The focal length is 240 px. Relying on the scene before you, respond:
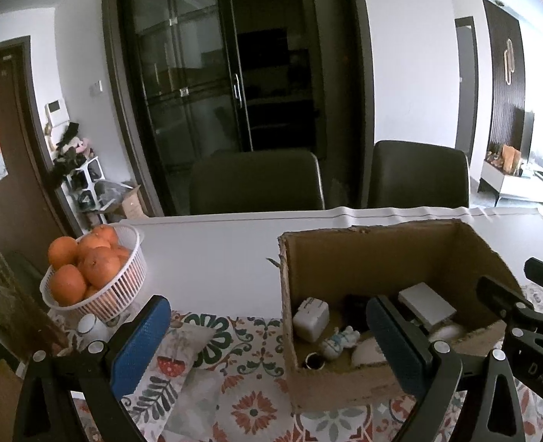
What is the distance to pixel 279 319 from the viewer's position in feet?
1.063

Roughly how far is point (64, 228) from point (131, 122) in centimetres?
104.3

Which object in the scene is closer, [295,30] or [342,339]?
[342,339]

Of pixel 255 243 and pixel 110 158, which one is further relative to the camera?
pixel 110 158

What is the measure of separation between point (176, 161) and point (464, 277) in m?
1.658

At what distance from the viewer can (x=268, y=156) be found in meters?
0.602

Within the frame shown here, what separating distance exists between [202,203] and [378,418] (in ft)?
2.042

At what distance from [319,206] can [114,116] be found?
1.486m

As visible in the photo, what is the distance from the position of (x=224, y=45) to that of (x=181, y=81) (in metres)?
0.347

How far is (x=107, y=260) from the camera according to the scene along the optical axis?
31.2 cm

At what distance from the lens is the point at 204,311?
0.347m

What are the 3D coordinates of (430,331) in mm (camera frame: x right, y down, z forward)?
(184, 124, 207)

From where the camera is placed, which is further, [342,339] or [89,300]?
[89,300]

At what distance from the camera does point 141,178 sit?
1473mm

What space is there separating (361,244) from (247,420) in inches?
9.51

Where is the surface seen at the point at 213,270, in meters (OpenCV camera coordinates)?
(-0.107, 0.091, 0.426)

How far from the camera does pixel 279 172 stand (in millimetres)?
598

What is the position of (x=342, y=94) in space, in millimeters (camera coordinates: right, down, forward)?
(442, -791, 1288)

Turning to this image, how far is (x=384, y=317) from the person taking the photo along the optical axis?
86 mm

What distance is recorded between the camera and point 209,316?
0.338m

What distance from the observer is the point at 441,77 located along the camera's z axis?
931mm

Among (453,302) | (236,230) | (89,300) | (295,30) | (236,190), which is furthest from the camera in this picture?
(295,30)

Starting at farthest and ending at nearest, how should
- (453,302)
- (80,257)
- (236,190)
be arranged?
(236,190), (80,257), (453,302)
